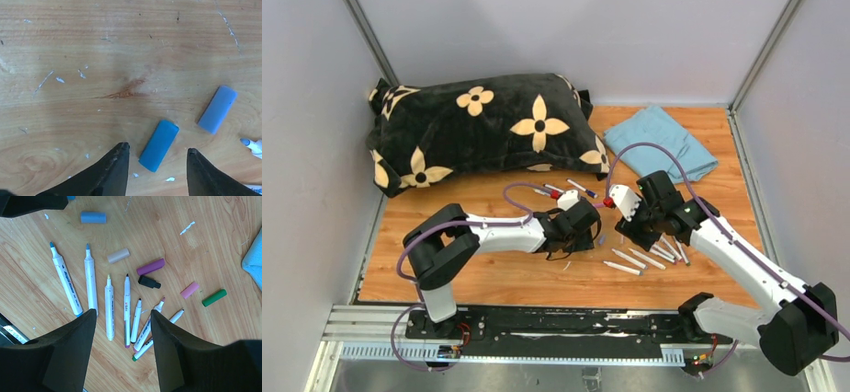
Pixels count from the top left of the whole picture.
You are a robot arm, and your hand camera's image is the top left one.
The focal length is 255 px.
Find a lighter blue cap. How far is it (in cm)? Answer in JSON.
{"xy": [217, 109], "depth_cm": 15.8}
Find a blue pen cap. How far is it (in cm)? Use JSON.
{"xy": [158, 145], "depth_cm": 15.0}
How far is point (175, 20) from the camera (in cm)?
13.7
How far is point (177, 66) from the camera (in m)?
0.147
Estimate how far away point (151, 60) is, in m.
0.140
